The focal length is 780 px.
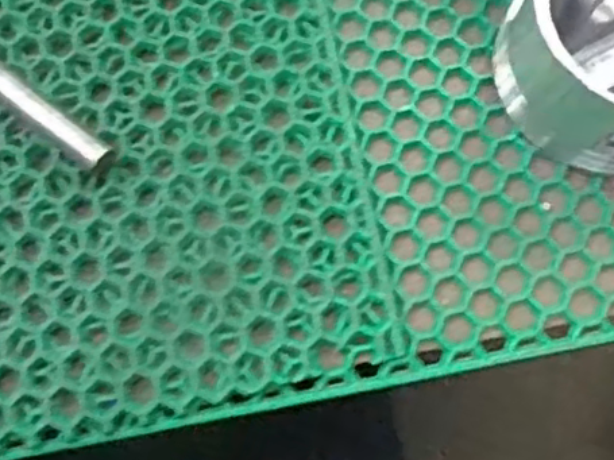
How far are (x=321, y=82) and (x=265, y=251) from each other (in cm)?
6.3

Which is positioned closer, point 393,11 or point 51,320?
point 51,320

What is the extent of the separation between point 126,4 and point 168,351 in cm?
12.6

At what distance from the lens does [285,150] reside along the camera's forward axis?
267 mm

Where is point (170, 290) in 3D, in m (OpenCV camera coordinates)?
(-0.045, 0.020, 0.253)

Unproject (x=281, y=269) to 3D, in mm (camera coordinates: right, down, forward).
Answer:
(-9, 13, 256)

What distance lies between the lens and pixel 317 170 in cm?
26.4

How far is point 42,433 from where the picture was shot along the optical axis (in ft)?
0.790

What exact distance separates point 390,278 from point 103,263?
0.309ft

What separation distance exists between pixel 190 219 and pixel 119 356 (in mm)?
50

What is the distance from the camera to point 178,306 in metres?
0.252

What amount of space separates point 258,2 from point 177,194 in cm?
7.7

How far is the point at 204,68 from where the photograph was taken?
273 millimetres

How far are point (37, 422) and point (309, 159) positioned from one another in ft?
0.402

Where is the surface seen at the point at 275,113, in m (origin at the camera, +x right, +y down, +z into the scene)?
(-0.011, -0.040, 0.269)

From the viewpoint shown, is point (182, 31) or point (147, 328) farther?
point (182, 31)

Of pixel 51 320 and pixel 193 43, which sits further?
pixel 193 43

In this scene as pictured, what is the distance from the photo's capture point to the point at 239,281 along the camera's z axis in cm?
25.4

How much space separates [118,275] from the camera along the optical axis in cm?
25.4

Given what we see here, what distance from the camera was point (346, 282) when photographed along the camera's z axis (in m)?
0.257

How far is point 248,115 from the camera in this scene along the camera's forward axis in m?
0.269
